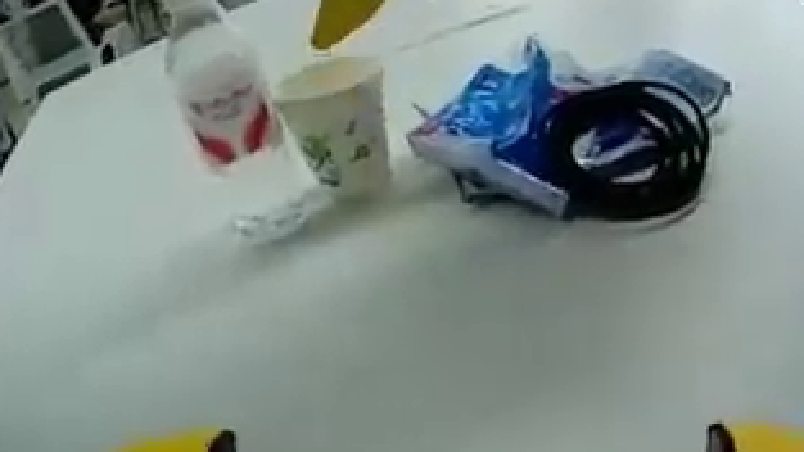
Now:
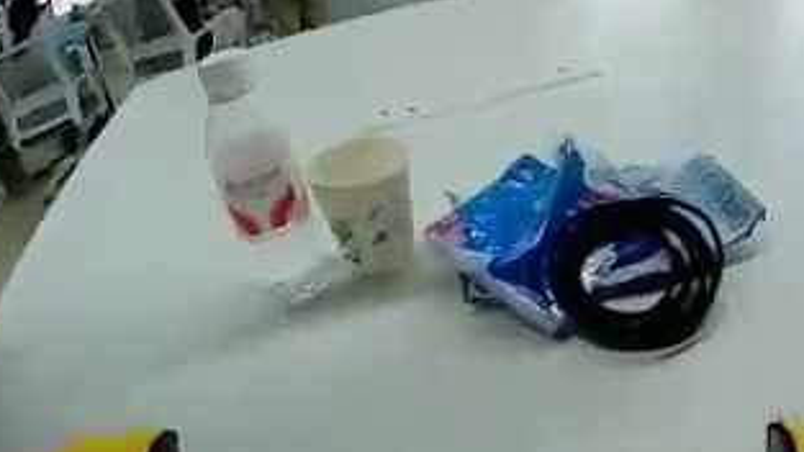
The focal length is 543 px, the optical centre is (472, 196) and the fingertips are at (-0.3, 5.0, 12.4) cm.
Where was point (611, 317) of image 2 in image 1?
[616, 188]
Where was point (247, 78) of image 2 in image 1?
out of view
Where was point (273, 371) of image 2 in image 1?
[267, 308]
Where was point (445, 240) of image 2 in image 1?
[433, 139]
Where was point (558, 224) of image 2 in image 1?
[540, 115]
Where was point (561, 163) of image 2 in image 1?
[529, 63]
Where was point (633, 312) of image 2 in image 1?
[636, 182]
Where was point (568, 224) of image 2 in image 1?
[548, 116]
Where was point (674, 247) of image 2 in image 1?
[654, 126]
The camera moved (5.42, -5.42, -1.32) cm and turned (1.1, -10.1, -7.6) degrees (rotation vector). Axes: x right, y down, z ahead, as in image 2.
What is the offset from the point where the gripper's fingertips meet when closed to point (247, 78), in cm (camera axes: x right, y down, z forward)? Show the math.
Same point in image 1: out of view, so can't triangulate
Estimated depth ≈ 30.3 cm
Right of the camera ≈ -13.6 cm
Down from the camera ≈ -7.1 cm
Offset = (right, down, depth) − fingertips = (-13.6, -7.1, 30.3) − (-0.3, 5.0, 12.4) = (-13.3, -12.1, 17.9) cm
Is that point where the fingertips would close? no
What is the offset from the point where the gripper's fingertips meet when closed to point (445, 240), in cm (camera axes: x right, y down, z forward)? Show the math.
Same point in image 1: (433, 139)
Lens distortion: small
With the camera's turn undone = (433, 139) rotated by (-1.1, 10.1, 7.6) degrees = (536, 151)
Shift in x = 536 − 445 = 91 px
Pixels from centre = 536 − 472 = 64 px
Depth = (focal length × move right − pixels from centre × move ahead) ÷ shift = (543 × 5.42 − 64 × (-1.32)) ÷ 91 = (2943.06 − (-84.48)) ÷ 91 = 3027.54 ÷ 91 = 33.3 cm
Right of the camera = (x − centre x) × depth ÷ focal length = (445 − 472) × 33.3 ÷ 543 = -1.7 cm
Down from the camera = (y − centre y) × depth ÷ focal length = (240 − 196) × 33.3 ÷ 543 = 2.7 cm
Offset = (right, down, depth) − fingertips = (-1.7, 2.7, 33.3) − (-0.3, 5.0, 12.4) = (-1.4, -2.3, 20.9) cm
Is that point where the fingertips would close? no
